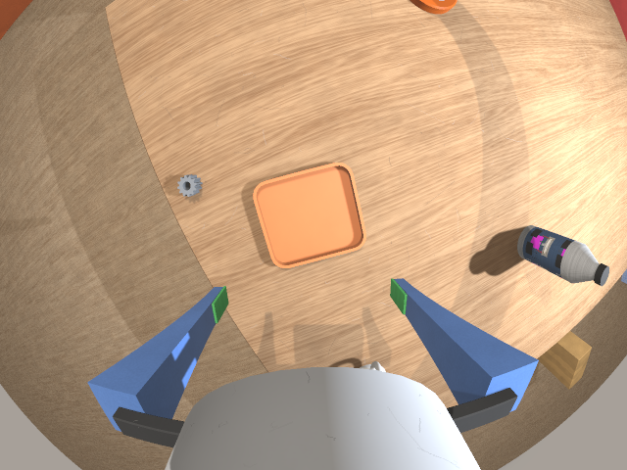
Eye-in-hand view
[request] How far from the camera would you say the tray at 311,214 is? In m, please.
[reply] ~0.35 metres
[request] If I'm looking through this camera, how far away is the bottle at 560,256? In m, please.
[reply] ~0.29 metres
[request] Tell me whether the gear at 185,185 is closer to the camera than point 291,299.
[reply] yes
[request] So is point 544,128 further from the camera than 0.2 metres, would you say?
[reply] yes
[request] Need to know if point 196,60 is further from the camera than point 88,171.
[reply] no
[request] how much farther is point 81,171 compared to point 409,222
In m, please.
[reply] ~0.59 metres
[request] Please report the distance between the lens and point 554,246. In m, please.
[reply] ~0.30 metres
